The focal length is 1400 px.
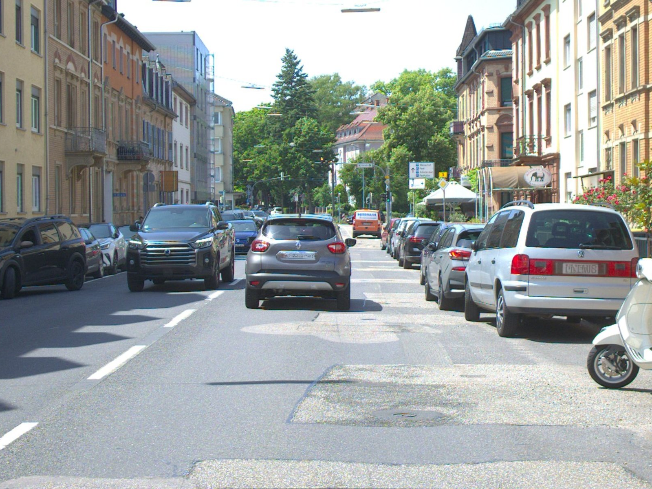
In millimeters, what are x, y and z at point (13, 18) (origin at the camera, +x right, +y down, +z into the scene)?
(-9848, -7086, 43858)

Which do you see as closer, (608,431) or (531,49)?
(608,431)

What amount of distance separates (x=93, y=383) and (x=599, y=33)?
40.7 metres

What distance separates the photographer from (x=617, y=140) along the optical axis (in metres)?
47.1

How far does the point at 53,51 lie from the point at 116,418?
40.6 meters

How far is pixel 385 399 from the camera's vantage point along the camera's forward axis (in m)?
12.0

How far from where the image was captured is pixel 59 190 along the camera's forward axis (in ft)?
165

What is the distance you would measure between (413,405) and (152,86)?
65.2m

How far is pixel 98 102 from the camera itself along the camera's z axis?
193 feet

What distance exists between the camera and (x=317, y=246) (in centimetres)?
2222

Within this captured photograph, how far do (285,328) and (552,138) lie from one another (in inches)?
1804

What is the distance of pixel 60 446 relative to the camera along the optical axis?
940cm

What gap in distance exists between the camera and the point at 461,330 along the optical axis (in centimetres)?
1936

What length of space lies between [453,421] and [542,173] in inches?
1928

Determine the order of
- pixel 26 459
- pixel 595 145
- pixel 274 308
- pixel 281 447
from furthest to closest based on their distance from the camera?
pixel 595 145, pixel 274 308, pixel 281 447, pixel 26 459

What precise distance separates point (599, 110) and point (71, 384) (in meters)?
40.6

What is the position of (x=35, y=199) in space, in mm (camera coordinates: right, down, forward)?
(-9784, -1515, 46961)

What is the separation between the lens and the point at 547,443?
9.75 metres

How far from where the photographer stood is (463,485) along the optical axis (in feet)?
26.9

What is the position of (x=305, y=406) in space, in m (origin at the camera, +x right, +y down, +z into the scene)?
(-0.16, 1.32, 11.45)

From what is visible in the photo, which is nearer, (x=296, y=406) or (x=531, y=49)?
(x=296, y=406)

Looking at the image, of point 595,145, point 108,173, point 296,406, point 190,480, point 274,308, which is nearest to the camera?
point 190,480

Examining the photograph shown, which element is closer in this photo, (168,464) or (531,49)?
(168,464)
